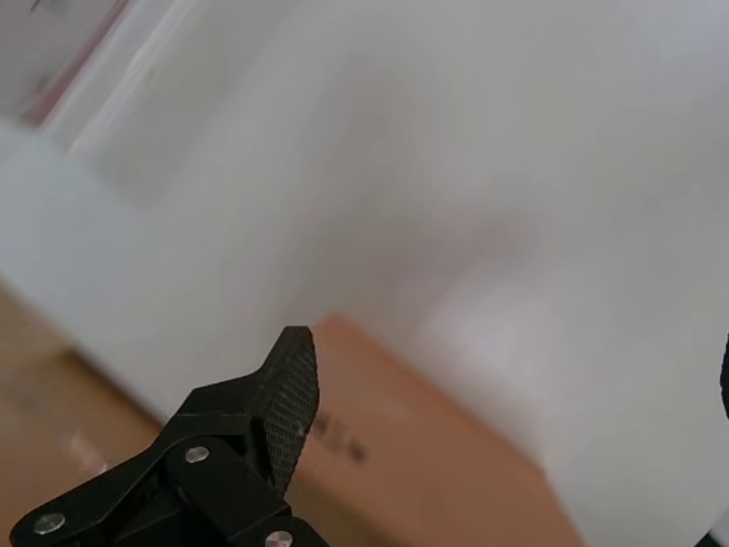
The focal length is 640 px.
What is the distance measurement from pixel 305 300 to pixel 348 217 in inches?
2.28

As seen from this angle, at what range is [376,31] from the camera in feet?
1.289

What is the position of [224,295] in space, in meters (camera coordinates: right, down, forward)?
(-0.084, 0.014, 0.411)

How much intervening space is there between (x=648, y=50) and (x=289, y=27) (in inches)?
8.71

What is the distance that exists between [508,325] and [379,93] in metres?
0.166

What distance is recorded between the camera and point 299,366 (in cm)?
15.1

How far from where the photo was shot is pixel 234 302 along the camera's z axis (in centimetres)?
41.1

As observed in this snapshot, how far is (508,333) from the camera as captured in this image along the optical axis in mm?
413

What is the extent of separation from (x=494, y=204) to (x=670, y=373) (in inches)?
6.77

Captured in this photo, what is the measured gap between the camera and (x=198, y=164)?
0.403 meters

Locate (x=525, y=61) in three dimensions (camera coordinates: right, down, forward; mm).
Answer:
(100, -131, 393)

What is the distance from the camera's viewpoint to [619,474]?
0.422 m

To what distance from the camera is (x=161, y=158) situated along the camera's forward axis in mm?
403

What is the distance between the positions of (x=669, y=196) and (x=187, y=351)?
1.061 ft

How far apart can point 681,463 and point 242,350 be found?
12.25 inches

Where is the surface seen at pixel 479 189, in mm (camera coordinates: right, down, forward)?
(73, -53, 403)

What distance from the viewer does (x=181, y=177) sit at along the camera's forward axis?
40.4 cm

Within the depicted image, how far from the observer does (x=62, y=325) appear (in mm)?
411
